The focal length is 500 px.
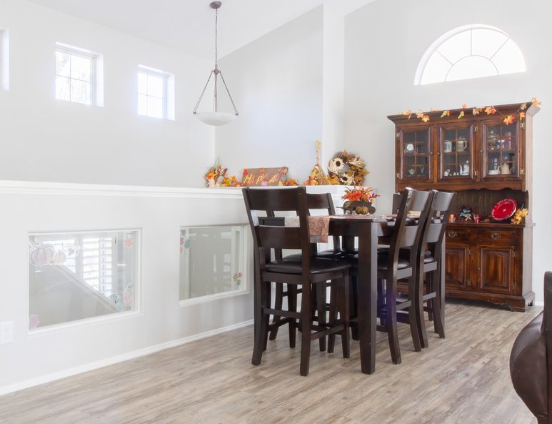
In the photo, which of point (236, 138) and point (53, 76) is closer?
point (53, 76)

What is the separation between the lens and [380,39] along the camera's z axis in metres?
6.16

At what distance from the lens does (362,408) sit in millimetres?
2334

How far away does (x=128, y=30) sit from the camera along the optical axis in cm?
608

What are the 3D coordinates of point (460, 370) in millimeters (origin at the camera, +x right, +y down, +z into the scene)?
(1068, 915, 2912)

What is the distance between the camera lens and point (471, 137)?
5066mm

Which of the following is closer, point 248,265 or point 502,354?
point 502,354

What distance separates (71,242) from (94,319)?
1.58ft

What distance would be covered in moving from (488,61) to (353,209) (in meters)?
3.25

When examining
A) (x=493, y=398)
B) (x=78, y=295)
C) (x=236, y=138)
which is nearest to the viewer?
(x=493, y=398)

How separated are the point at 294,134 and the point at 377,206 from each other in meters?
1.39

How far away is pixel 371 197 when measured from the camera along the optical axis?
3395 mm

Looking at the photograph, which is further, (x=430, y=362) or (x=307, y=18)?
(x=307, y=18)

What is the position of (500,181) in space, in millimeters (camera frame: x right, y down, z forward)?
(2192, -299, 4895)

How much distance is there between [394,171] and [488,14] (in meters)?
1.95

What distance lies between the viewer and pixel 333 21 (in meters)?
6.31

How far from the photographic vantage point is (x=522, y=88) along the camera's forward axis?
5.20m

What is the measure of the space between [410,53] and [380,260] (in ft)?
11.7

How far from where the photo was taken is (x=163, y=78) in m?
6.81

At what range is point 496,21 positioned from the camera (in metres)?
5.37

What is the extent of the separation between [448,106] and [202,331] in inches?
149

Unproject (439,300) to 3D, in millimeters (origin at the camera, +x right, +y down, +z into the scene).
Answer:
(1185, 642, 3641)

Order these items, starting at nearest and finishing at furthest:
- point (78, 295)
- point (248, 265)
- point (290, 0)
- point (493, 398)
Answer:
point (493, 398), point (78, 295), point (248, 265), point (290, 0)
